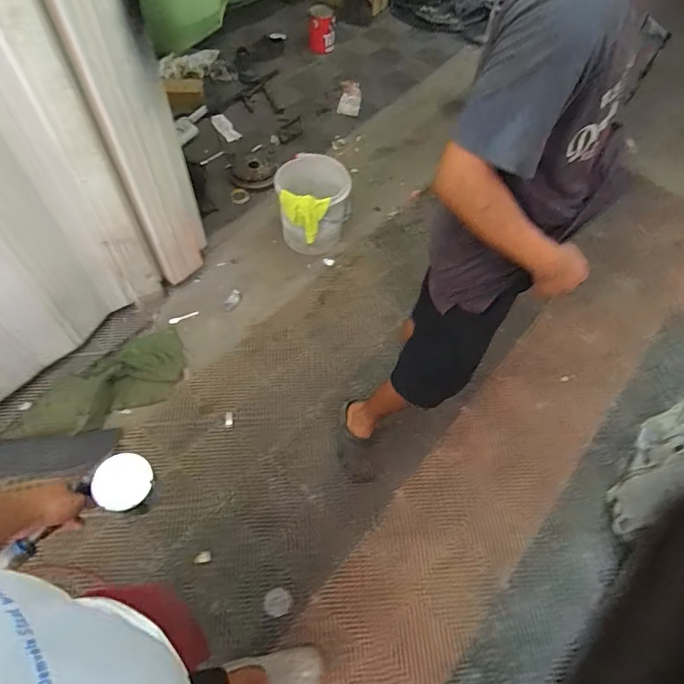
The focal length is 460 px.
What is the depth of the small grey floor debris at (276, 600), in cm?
131.7
